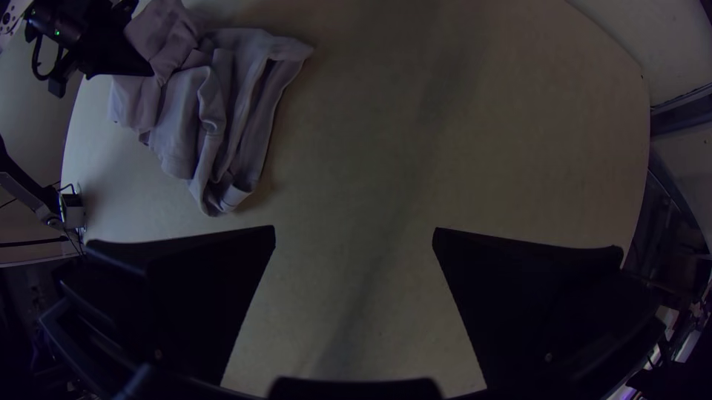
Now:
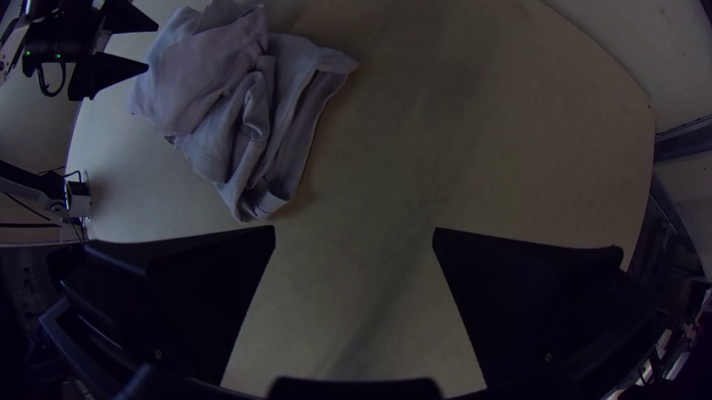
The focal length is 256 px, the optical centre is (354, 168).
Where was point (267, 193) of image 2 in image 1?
[230, 186]
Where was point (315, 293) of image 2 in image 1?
[288, 287]
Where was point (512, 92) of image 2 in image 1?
[484, 59]
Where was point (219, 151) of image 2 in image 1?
[182, 150]
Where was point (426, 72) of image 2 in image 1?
[387, 47]
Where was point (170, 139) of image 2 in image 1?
[145, 142]
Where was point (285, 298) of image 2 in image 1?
[261, 293]
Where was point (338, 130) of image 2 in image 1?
[297, 116]
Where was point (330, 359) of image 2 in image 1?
[312, 355]
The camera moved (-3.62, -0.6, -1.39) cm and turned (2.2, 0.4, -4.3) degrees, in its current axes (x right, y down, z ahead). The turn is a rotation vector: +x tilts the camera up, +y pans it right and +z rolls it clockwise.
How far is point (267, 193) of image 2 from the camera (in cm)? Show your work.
Match in image 1: (230, 186)
Lens distortion: too large to triangulate
Depth by eye ~ 23.4 cm
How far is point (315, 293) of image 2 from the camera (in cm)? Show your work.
Match in image 1: (288, 287)
Lens distortion: too large to triangulate
Depth by eye ~ 23.7 cm
